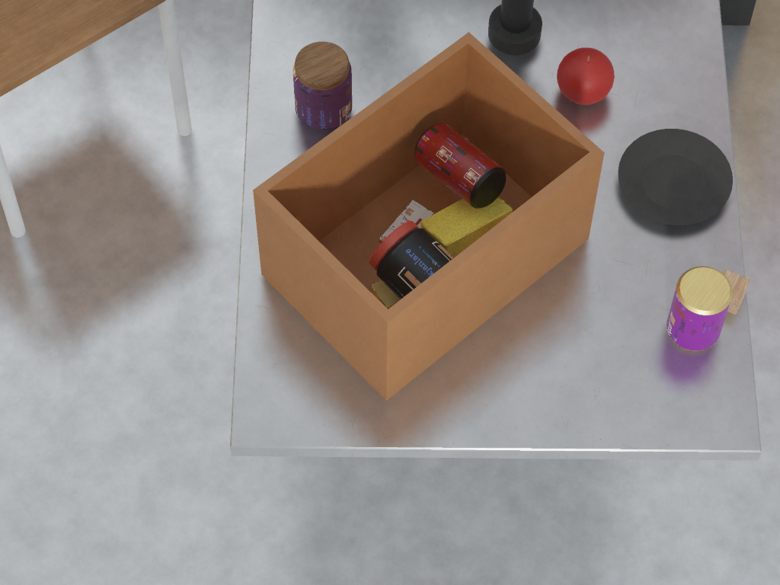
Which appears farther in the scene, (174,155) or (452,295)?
(174,155)

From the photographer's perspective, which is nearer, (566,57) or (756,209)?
(566,57)

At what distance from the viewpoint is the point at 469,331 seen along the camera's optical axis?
2.709 m

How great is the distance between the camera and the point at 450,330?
2654mm

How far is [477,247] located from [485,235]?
0.020m

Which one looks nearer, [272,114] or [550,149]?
[550,149]

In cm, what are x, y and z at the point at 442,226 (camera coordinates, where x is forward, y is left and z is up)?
(270.2, -7.2, 8.9)

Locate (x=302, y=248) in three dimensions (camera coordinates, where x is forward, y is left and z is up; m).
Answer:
(2.554, 0.112, 0.056)

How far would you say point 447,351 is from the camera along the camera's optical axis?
270.1 centimetres

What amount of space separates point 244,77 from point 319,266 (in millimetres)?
1453

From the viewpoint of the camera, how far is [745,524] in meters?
3.474

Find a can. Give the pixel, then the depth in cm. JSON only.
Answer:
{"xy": [460, 165], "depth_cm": 268.1}

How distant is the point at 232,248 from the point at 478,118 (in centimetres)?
104.2

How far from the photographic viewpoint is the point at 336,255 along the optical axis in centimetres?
277.2

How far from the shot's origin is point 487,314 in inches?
106.77

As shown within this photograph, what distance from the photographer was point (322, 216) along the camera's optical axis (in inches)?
107.74

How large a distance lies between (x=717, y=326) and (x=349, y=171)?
1.761 ft

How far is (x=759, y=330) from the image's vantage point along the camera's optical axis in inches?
144.19
